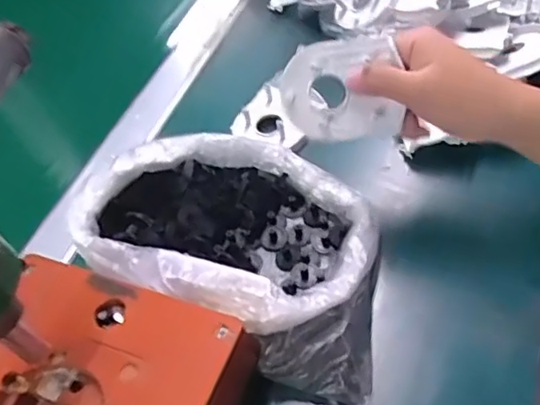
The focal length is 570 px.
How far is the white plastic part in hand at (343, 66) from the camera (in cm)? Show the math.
Opposite edges: (283, 108), (405, 108)
Actual size: about 8.1 cm
Size in pixels = 405 - 283 = 122 px
Depth = focal length * actual size / size in pixels = 570 * 8.1 / 122 = 37.8 cm
